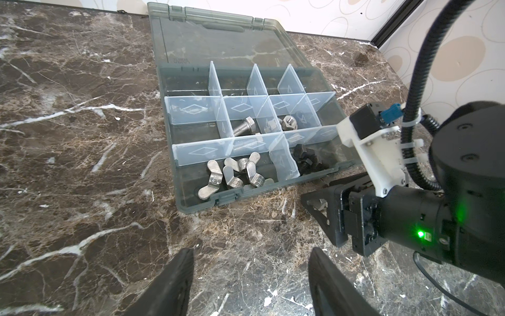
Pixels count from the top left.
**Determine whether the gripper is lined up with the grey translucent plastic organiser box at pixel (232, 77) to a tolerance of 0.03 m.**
no

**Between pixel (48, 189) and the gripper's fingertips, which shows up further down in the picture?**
In the picture, the gripper's fingertips appear further down.

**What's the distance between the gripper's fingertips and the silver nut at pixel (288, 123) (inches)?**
roughly 9.8 in

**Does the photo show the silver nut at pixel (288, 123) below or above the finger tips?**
In the photo, the silver nut at pixel (288, 123) is above the finger tips.

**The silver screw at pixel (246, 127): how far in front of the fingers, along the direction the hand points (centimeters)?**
Approximately 21.0 cm.

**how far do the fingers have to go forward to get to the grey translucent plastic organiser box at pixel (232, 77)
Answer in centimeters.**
I'd say 26.6 cm.

